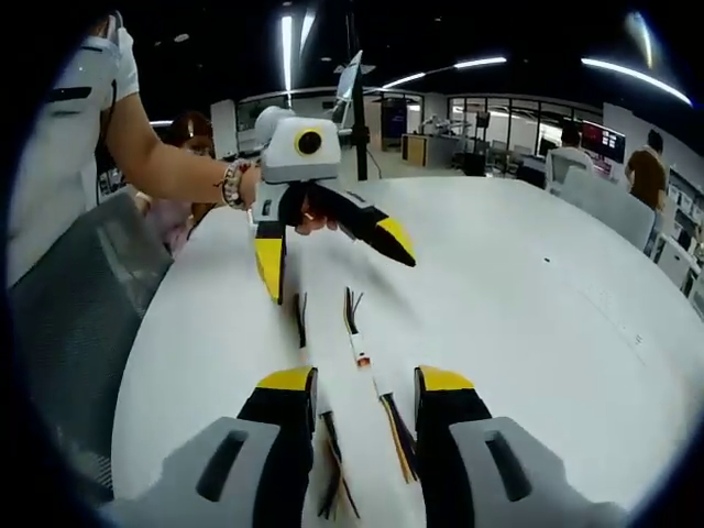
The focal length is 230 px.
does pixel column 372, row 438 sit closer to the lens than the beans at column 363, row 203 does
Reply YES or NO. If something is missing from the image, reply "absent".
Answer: absent
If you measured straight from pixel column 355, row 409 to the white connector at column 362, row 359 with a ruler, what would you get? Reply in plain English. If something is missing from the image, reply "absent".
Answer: The distance is about 0.044 m.
